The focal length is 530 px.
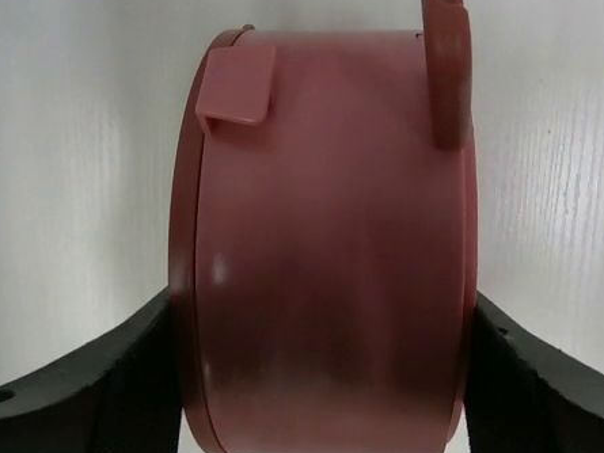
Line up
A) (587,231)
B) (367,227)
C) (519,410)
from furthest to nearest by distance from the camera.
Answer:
(587,231)
(367,227)
(519,410)

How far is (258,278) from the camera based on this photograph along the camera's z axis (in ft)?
0.386

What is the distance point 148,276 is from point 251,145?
0.582 feet

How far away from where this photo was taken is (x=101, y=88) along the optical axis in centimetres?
26.7

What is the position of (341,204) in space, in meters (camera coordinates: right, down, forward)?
(0.009, -0.005, 0.116)

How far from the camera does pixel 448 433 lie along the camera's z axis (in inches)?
4.10

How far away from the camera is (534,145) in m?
0.243

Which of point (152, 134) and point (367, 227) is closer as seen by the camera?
point (367, 227)

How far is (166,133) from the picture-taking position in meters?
0.266

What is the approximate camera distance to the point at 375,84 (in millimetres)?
122

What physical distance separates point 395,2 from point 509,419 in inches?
8.55

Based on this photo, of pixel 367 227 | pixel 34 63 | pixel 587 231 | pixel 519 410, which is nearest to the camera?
pixel 519 410

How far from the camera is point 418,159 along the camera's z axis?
0.116 meters

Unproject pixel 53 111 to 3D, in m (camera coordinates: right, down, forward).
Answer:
(-0.123, -0.057, 0.272)

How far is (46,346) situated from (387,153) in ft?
0.811

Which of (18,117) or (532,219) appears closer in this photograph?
(532,219)

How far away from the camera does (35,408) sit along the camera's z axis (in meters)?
0.069

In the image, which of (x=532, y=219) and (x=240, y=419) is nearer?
(x=240, y=419)

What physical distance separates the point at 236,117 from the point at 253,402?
0.212ft

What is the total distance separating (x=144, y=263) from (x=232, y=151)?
0.571 ft

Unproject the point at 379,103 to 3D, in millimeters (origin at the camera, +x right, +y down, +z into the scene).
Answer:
(18, -28, 120)

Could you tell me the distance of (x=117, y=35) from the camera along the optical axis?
0.859 feet

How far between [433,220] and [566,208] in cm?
16.4
